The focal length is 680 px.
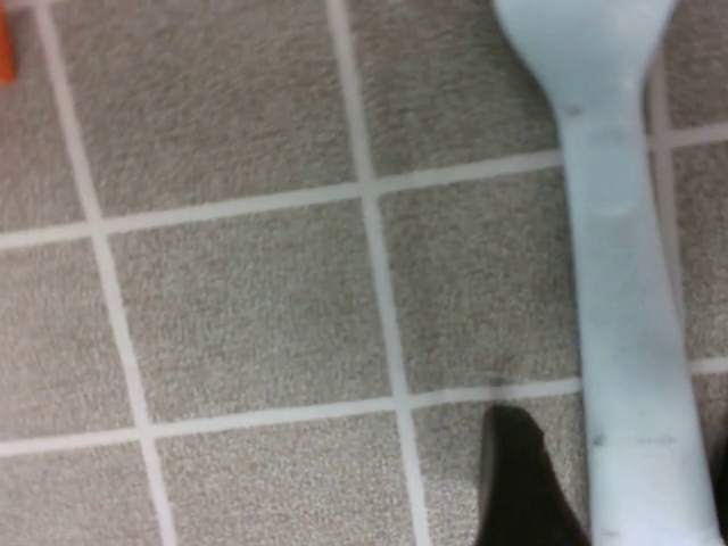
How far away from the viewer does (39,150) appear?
0.127 metres

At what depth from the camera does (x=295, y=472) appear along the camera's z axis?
5.32 inches

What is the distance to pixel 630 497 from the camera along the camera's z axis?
114 millimetres

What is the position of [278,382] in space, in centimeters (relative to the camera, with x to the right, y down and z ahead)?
(-1.6, 1.9, 13.2)

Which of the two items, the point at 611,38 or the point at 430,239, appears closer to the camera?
the point at 611,38

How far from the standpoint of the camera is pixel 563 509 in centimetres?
8.1

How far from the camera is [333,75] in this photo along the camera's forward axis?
0.120 meters

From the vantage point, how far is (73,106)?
125 millimetres

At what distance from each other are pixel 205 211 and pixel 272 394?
37 millimetres

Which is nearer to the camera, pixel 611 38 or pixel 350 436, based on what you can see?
pixel 611 38

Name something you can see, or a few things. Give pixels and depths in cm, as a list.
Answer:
- light-blue fork [620, 286]: 10.9 cm

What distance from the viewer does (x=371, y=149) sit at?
12.2cm

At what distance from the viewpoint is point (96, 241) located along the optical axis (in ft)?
0.425

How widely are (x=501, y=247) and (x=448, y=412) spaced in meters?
0.033

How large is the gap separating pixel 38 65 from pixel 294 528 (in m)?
0.101

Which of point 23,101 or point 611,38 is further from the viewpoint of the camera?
point 23,101

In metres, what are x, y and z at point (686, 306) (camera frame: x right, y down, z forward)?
(0.058, 0.004, 0.124)

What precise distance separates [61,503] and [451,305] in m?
0.091
